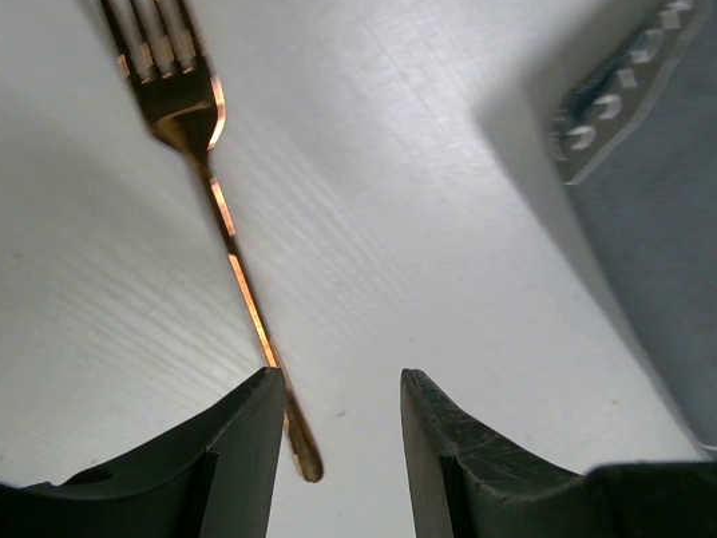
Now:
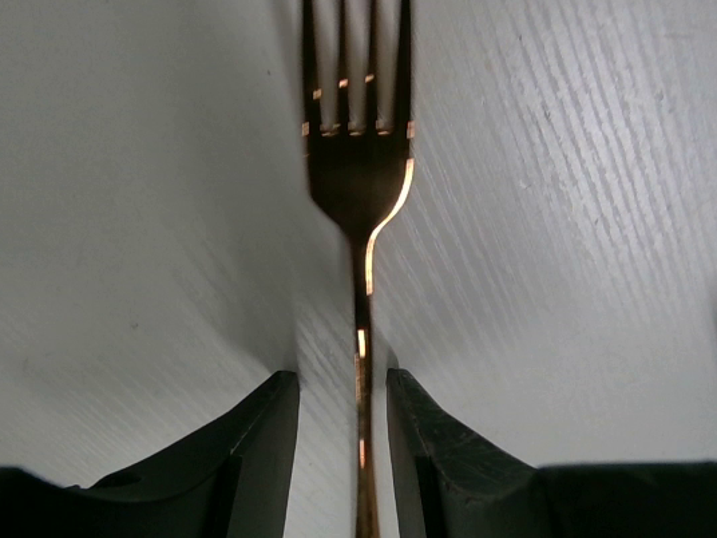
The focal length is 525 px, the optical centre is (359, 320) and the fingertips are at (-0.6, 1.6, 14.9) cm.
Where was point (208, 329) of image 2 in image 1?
[87, 248]
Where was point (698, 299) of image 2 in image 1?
[462, 110]
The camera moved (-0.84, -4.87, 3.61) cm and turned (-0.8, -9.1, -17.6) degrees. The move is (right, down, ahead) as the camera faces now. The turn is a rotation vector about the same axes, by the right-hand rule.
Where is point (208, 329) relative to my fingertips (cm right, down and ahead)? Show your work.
In image 1: (87, 248)
Lens distortion: small
Without the rotation = (87, 248) rotated by (0.8, 9.1, 17.6) degrees = (216, 183)
Disparity in y = 183 − 329 = -146 px
Pixels from centre = 183 − 320 = -137 px
Depth = (focal length × move down − pixels from centre × move ahead) / disparity = (525 × (-4.87) − (-137) × 3.61) / (-146) = (-2556.75 − (-494.57)) / (-146) = -2062.18 / (-146) = 14.1 cm
Right of the camera = (x − centre x) × depth / focal length = (208 − 359) × 14.1 / 525 = -4.1 cm
Down from the camera = (y − centre y) × depth / focal length = (329 − 320) × 14.1 / 525 = 0.2 cm
From the fingertips = (right, down, depth) − fingertips = (-4.1, 0.2, 14.1) − (-0.6, 1.6, 14.9) = (-3.5, -1.4, -0.8) cm
Is that point where the fingertips would close? maybe
